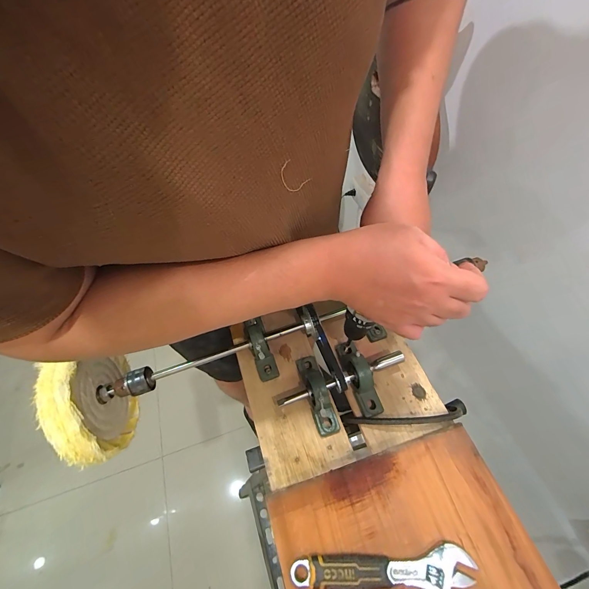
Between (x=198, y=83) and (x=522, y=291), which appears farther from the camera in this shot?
(x=522, y=291)

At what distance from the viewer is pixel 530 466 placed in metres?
0.714

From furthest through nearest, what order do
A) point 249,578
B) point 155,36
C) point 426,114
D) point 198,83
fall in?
point 249,578
point 426,114
point 198,83
point 155,36

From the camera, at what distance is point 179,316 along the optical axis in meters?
0.274

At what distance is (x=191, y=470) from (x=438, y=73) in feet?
4.334

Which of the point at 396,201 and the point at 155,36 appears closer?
the point at 155,36

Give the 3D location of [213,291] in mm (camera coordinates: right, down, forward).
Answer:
(-74, -3, 276)

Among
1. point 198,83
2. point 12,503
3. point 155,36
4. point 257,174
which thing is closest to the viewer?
point 155,36

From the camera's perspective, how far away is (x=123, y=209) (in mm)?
178

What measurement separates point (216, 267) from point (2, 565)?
1.535 m

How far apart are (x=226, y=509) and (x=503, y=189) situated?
1.286m

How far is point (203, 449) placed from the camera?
1168 mm

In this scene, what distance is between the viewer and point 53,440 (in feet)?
1.313

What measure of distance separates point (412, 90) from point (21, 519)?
5.778 ft

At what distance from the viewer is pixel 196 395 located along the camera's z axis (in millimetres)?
1266

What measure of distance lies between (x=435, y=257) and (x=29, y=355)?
35.9 centimetres

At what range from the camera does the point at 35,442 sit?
4.312 feet

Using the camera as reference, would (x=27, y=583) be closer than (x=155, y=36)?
No

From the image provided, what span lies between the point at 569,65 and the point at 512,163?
150mm

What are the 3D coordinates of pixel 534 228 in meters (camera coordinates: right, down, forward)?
(0.424, -0.117, 0.536)

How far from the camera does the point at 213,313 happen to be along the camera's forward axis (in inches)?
10.96

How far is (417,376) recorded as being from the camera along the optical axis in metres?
0.498

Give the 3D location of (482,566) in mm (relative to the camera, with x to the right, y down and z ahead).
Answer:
(214, 310, 345)
